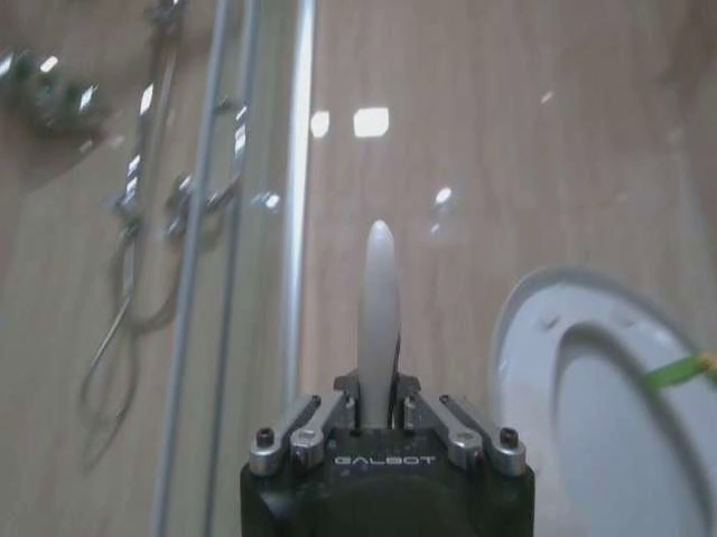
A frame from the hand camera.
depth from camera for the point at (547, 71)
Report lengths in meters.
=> 0.916 meters
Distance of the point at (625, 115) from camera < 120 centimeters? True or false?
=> true
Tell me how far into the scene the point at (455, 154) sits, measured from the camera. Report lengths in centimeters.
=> 91.1 centimeters
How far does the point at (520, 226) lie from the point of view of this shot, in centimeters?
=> 88.5 centimeters
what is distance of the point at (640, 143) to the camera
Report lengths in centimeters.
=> 87.4 centimeters
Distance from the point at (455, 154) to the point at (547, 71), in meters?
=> 0.290 meters
